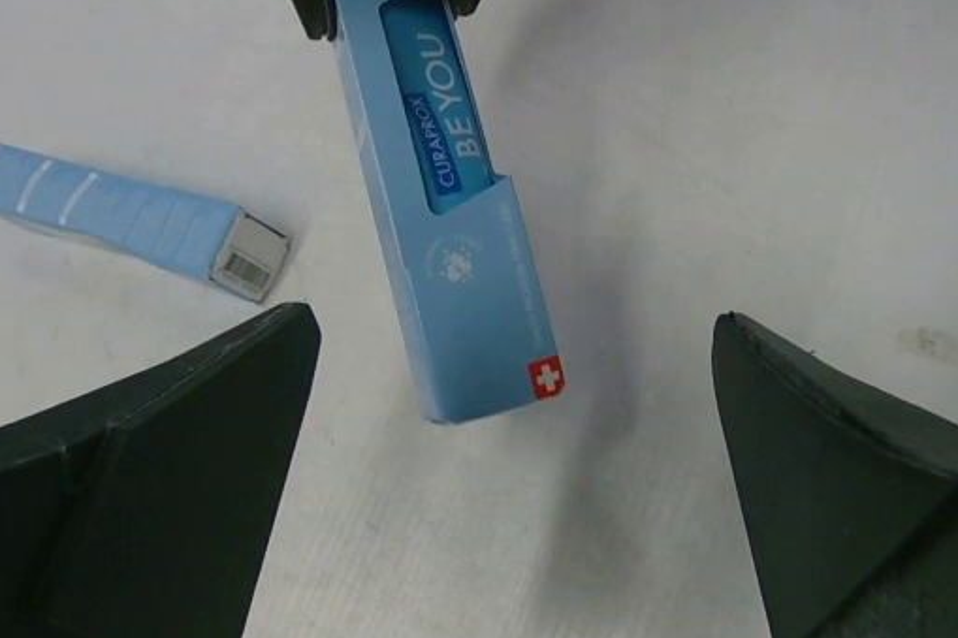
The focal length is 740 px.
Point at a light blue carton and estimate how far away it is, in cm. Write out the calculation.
Pixel: (458, 253)
Endpoints: (358, 142), (474, 112)
Size in the image = √((474 - 358)² + (142 - 112)²) = 120 px
Real size ≈ 3.5 cm
Depth = focal length · real size / size in the image = 740 · 3.5 / 120 = 21.6 cm
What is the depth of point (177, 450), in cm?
9.5
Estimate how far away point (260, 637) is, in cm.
26.1
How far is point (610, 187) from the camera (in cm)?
29.8
